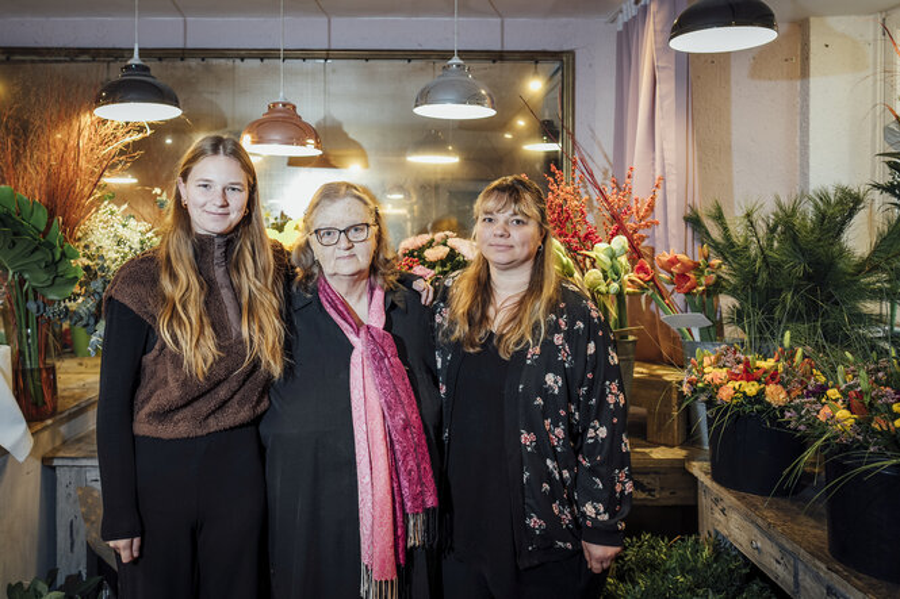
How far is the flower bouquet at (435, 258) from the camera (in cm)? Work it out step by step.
Edges: (397, 260), (474, 252)
Actual span: about 24.3 cm
Span in pixels = sqrt((474 - 397)^2 + (260 - 252)^2) = 77 px
Focal length: about 680 px
Distance from the camera = focal length * actual span / span in pixels = 680 * 24.3 / 77 = 214.6 cm
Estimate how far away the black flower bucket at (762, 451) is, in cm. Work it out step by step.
Edges: (709, 448), (804, 448)
Actual span: about 24.2 cm
Span in pixels = 804 - 709 = 95 px
Distance from the camera = focal length * actual span / span in pixels = 680 * 24.2 / 95 = 173.2 cm
